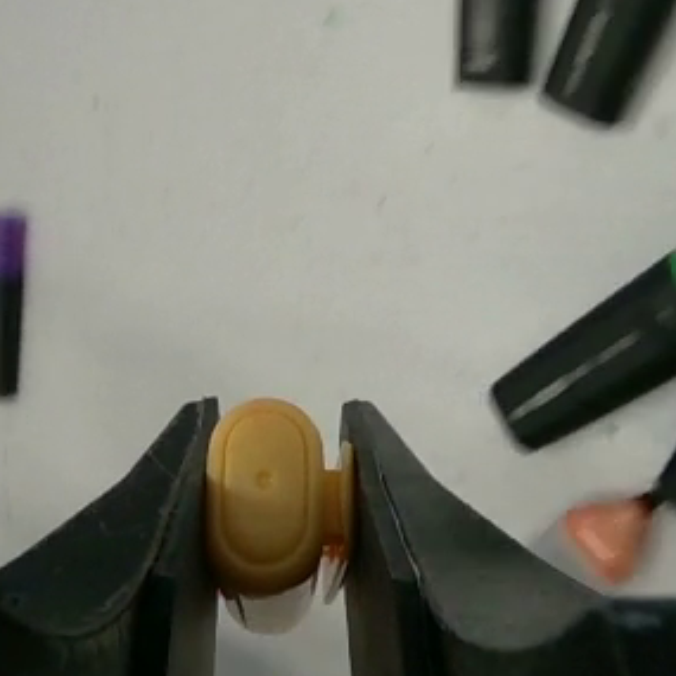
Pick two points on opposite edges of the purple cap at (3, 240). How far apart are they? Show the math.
Real size ~ 3.5 cm
Endpoints: (3, 212), (3, 276)
Size in the image = 276 - 212 = 64 px
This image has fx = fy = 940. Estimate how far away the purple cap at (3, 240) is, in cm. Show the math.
Distance from the camera = focal length * real size / size in the image = 940 * 3.5 / 64 = 51.4 cm
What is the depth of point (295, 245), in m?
0.355
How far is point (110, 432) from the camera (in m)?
0.458
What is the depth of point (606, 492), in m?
0.267
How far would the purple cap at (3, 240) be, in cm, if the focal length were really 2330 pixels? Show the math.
Distance from the camera = focal length * real size / size in the image = 2330 * 3.5 / 64 = 127.4 cm
